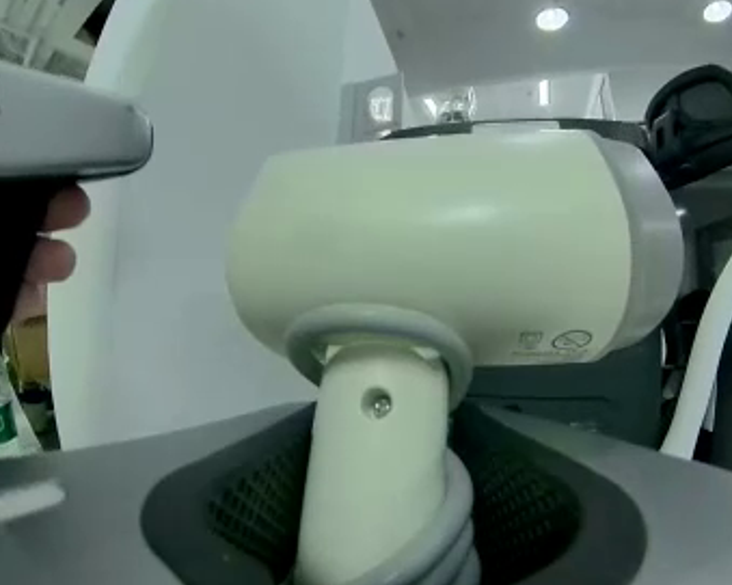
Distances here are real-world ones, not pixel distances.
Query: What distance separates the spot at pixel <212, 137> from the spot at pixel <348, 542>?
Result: 29.5 centimeters
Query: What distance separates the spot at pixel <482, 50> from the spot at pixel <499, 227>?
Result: 619.0 centimeters
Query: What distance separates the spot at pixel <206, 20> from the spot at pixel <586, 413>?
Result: 68.8 centimeters
